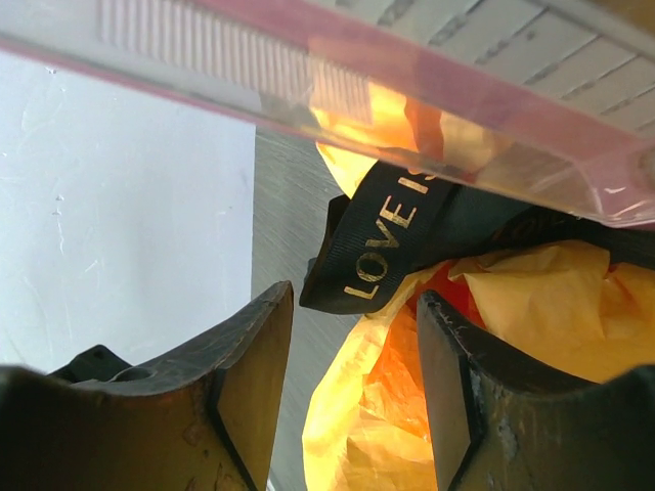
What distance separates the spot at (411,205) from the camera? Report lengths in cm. 13.5 cm
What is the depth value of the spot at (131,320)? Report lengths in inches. 20.8 in
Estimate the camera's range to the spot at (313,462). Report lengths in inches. 6.6 in
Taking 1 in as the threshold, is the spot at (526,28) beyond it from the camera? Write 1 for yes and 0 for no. 1
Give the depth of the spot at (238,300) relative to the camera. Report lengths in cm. 59.0 cm
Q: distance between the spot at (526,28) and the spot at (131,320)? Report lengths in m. 0.554 m
